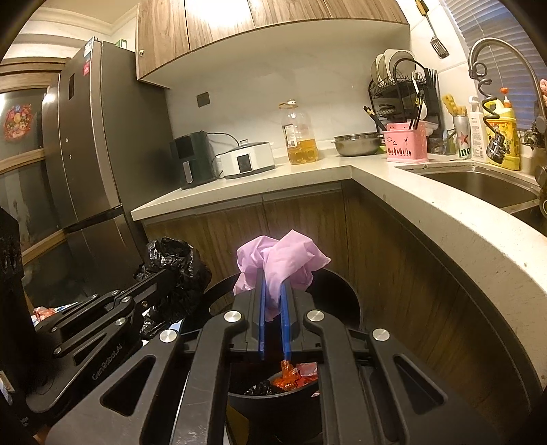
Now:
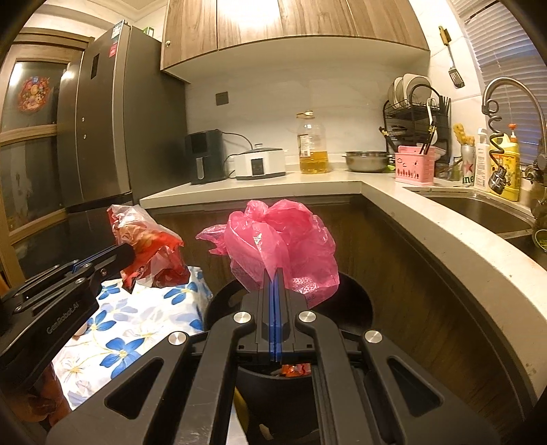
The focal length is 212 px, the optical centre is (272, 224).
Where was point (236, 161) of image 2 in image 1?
[222, 161]
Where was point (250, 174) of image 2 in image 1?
[238, 171]
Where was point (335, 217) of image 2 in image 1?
[328, 206]
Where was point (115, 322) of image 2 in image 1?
hidden
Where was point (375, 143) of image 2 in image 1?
[365, 125]
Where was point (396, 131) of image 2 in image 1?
[384, 110]
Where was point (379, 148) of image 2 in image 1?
[368, 129]
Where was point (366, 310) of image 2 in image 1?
[355, 312]
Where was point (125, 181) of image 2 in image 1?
[114, 196]
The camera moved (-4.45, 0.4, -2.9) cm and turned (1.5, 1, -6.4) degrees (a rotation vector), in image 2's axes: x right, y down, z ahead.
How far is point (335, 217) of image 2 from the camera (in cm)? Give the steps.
Same point in image 1: (328, 206)
Lens distortion: small
Corrected for the turn = (328, 206) rotated by (-1.5, -1, 6.4) degrees = (325, 218)
Parallax in x = 325 − 335 = -10 px
Pixels from centre = 325 − 272 = 53 px
Depth = (focal length × move right − pixels from centre × move ahead) ÷ parallax = (212 × (-4.45) − 53 × (-2.9)) ÷ (-10) = (-943.4 − (-153.7)) ÷ (-10) = -789.7 ÷ (-10) = 79.0 cm
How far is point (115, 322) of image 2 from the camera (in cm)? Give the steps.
Same point in image 1: hidden, so can't triangulate
Estimated depth ≈ 30.1 cm
